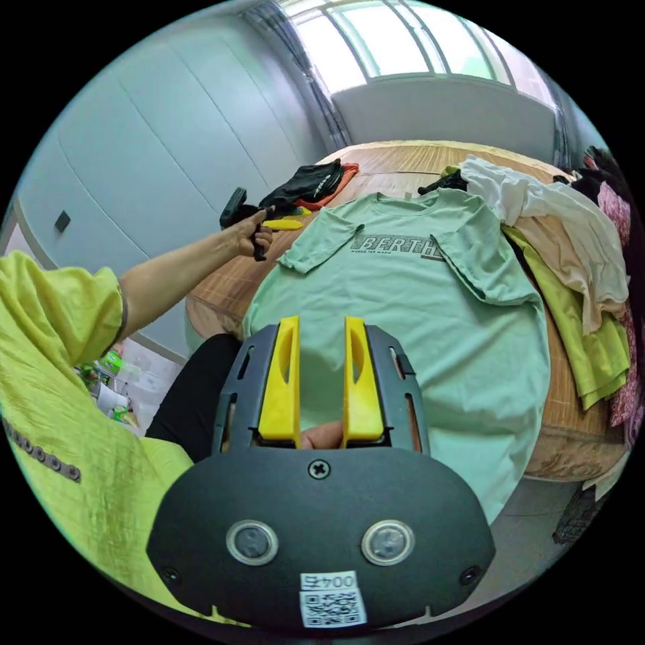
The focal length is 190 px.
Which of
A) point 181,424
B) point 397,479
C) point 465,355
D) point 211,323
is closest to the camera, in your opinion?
point 397,479

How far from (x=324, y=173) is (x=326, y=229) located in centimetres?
42.9

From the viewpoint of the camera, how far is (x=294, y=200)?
2.082 feet

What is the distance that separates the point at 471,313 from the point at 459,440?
198 mm

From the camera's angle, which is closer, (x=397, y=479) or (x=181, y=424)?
(x=397, y=479)

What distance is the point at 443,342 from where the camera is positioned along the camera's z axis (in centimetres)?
25.3

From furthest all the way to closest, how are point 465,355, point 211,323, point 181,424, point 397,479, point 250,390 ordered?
point 211,323, point 181,424, point 465,355, point 250,390, point 397,479

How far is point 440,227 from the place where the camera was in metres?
0.362

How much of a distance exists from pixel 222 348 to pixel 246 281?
0.206m

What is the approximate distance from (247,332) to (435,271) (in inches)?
16.82

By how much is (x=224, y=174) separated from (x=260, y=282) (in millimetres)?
1276

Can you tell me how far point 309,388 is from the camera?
312mm

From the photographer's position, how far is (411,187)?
0.497 meters

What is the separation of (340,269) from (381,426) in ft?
1.278

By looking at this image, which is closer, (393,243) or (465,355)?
(465,355)

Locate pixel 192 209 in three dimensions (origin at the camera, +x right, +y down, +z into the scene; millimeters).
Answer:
(-893, -811, 928)

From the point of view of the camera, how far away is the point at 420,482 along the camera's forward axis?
39 mm

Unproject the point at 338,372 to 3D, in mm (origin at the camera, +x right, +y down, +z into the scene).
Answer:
(22, 69, 294)

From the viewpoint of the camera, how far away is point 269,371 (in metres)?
0.081

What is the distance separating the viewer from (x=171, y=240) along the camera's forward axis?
0.893m

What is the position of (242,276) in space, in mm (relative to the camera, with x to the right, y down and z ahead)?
(-255, -165, 541)

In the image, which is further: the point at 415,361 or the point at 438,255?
the point at 438,255

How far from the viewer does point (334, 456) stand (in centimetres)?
4.8
